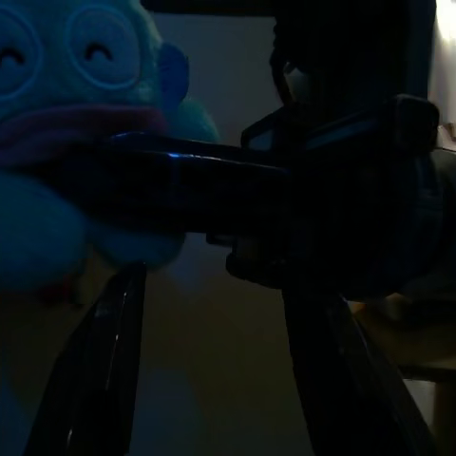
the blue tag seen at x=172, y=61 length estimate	0.020 metres
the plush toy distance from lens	0.104 metres
